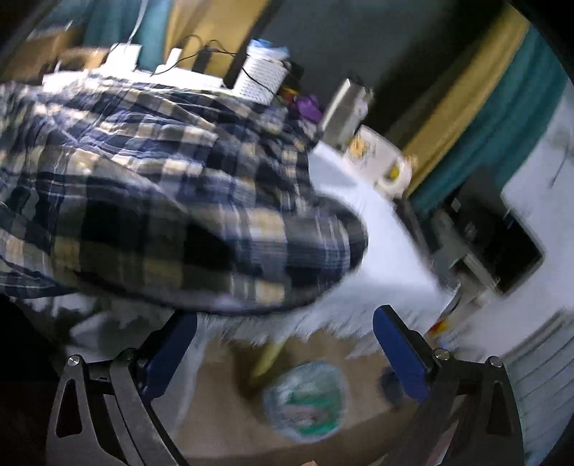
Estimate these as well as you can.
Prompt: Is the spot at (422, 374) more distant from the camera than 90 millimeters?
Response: no

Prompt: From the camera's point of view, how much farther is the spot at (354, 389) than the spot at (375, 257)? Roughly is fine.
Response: 654 millimeters

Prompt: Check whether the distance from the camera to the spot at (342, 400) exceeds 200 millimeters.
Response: yes

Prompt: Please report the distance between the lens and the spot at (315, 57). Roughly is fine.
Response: 498 millimeters

